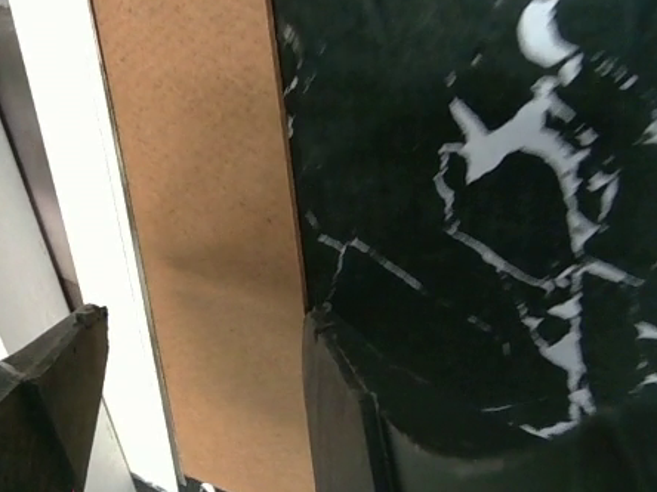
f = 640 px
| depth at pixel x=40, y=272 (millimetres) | 180 |
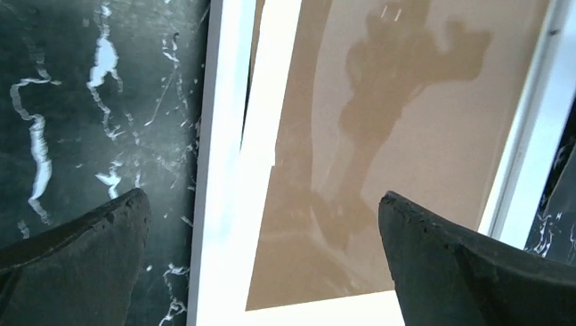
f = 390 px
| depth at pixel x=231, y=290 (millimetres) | 293 |
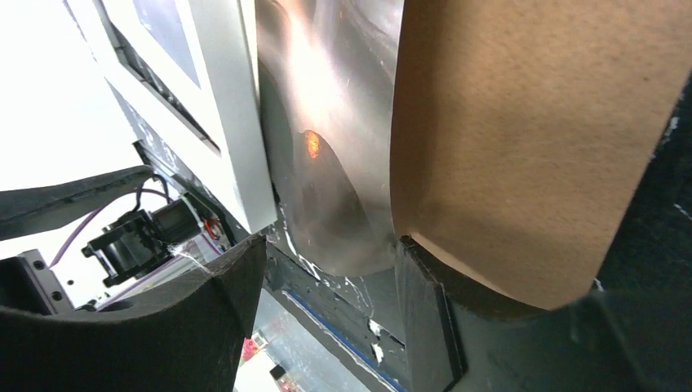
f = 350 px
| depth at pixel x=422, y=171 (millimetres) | 138 |
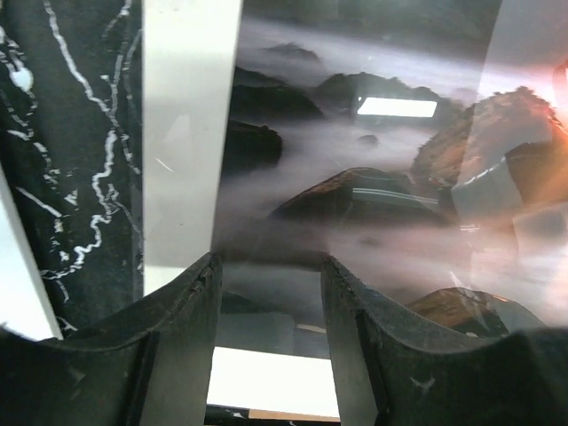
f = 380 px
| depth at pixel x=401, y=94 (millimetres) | 114 |
